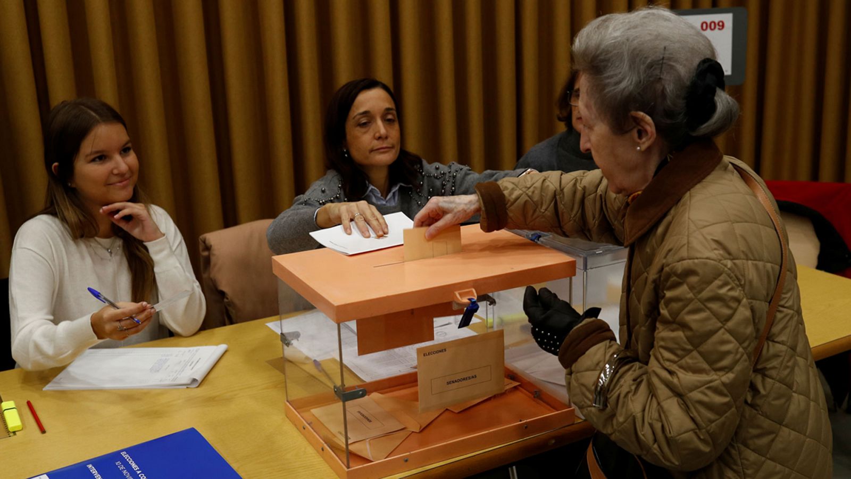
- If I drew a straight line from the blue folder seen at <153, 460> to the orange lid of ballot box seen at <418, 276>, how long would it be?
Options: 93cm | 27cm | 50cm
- 50cm
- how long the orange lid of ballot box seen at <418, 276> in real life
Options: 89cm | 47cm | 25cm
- 47cm
